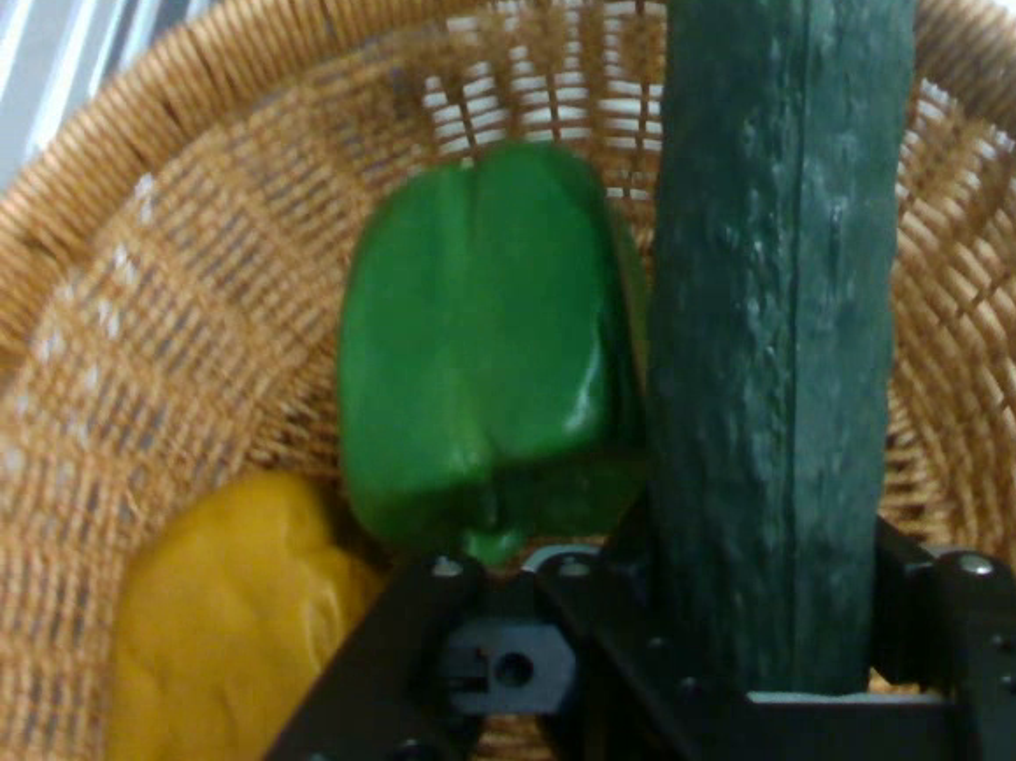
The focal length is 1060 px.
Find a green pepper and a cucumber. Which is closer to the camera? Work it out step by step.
Green pepper: pixel (493, 402), depth ≈ 19.6 cm
Cucumber: pixel (790, 42), depth ≈ 12.8 cm
Comparison: 12.8 < 19.6
Answer: cucumber
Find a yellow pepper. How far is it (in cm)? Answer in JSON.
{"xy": [239, 604], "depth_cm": 20.4}
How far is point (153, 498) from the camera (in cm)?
25.6
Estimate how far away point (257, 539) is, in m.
0.210
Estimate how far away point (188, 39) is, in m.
0.224
